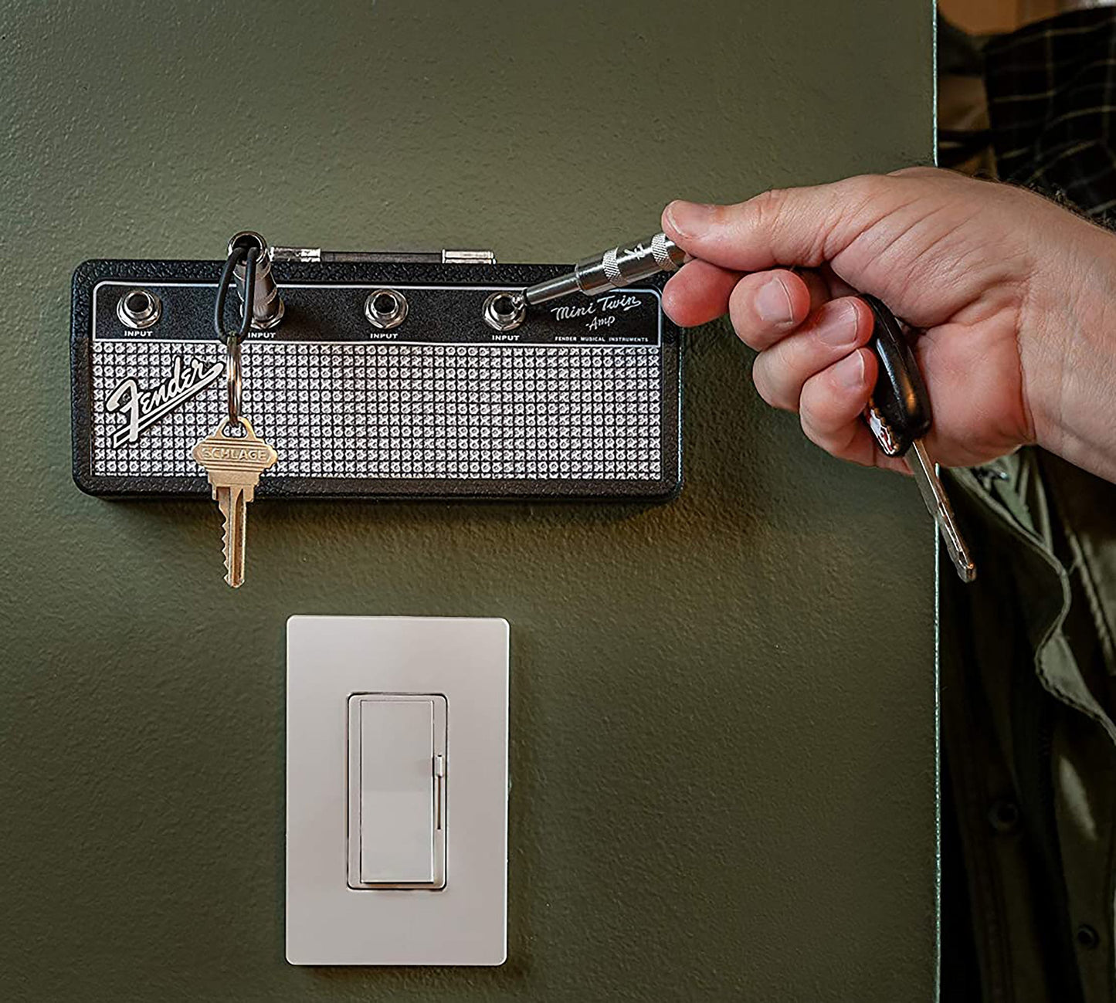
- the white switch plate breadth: 7.4 cm
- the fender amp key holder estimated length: 20.2 cm
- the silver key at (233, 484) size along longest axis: 5.2 cm
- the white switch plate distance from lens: 59.6 cm
